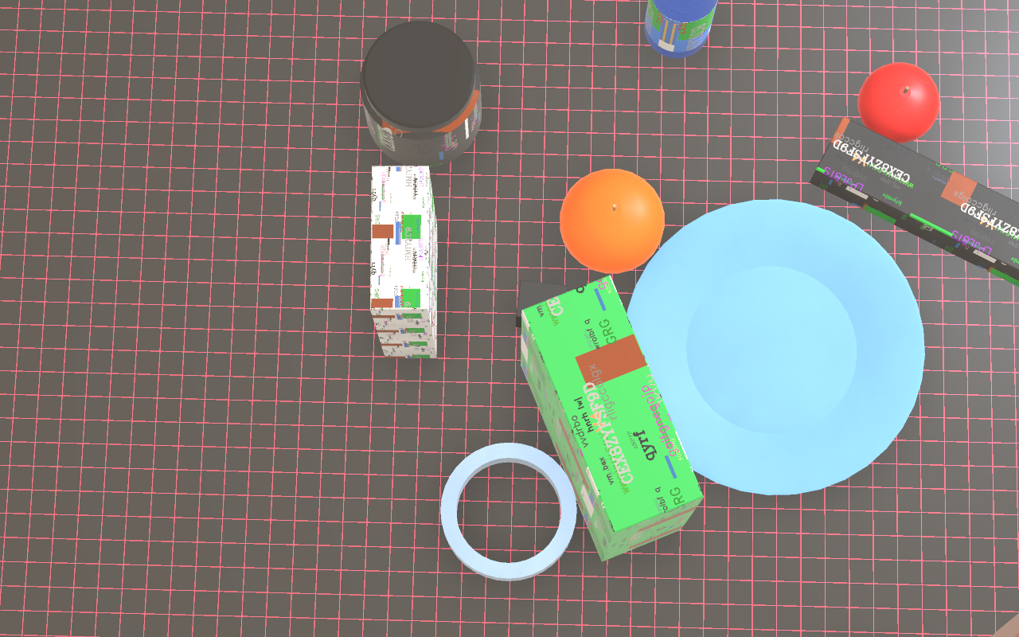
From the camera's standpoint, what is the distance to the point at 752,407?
1.641 metres

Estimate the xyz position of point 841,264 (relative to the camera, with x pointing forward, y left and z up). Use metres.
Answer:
(1.655, -0.247, 0.040)

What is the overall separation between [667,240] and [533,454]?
188 millimetres

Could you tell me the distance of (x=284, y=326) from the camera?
1.658m

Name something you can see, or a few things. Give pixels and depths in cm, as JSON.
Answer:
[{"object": "plate", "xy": [779, 345], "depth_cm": 165.0}]

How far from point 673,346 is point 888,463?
17.9cm

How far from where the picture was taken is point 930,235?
65.04 inches

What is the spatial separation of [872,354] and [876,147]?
153 mm

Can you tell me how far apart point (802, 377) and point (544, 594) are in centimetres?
24.8

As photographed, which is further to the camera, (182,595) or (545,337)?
(182,595)

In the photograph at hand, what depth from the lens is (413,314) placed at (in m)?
1.494

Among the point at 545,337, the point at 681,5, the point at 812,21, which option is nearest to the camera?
the point at 545,337

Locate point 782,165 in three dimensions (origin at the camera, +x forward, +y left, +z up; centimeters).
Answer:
(168.1, -20.6, 11.6)

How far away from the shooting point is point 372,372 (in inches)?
64.99

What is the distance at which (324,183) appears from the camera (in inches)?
66.11

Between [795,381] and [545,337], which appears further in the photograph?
[795,381]

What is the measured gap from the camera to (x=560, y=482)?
161.0 centimetres

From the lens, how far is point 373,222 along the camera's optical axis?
4.875ft
